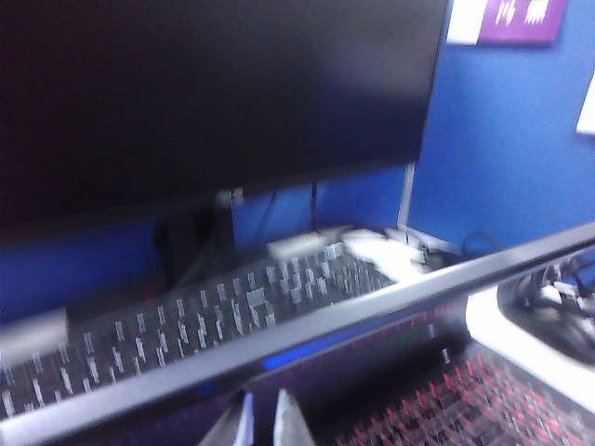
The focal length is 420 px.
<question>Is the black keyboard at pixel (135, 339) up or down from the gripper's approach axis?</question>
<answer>down</answer>
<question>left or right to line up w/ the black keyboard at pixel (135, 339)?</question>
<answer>left</answer>
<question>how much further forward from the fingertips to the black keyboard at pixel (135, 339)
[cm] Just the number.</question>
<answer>20.7</answer>
